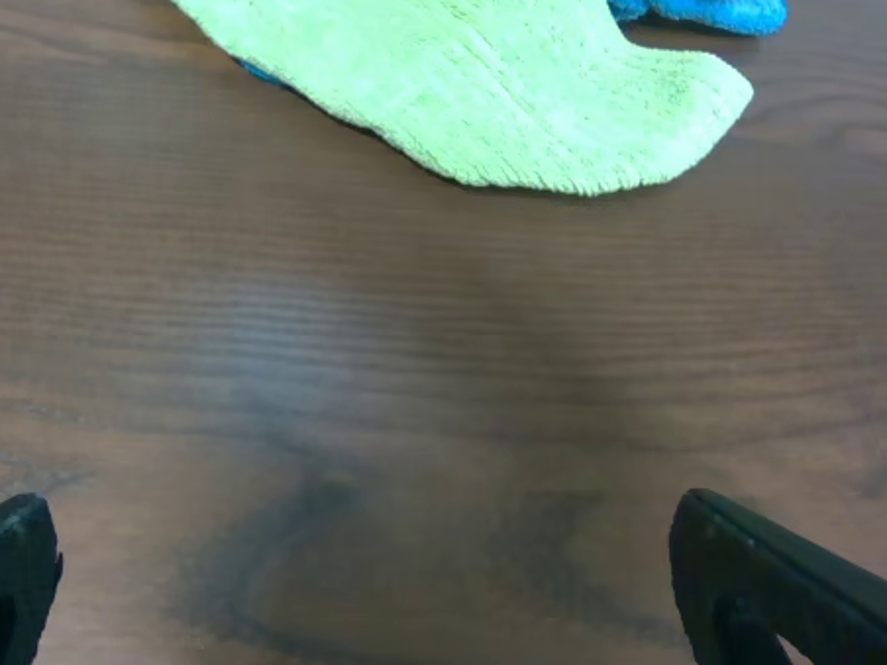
<question>Looking through the wrist camera, do I go up or down to face the cloth at (x=466, y=55) head-on?</question>
<answer>Up, toward the cloth at (x=466, y=55).</answer>
<question>What distance along the pointing axis separates the jaws from the cloth at (x=466, y=55)?</question>
<answer>About 21.2 cm.</answer>
<question>So is the cloth at (x=466, y=55) left of the fingers, or right of them?</question>
<answer>Right.</answer>
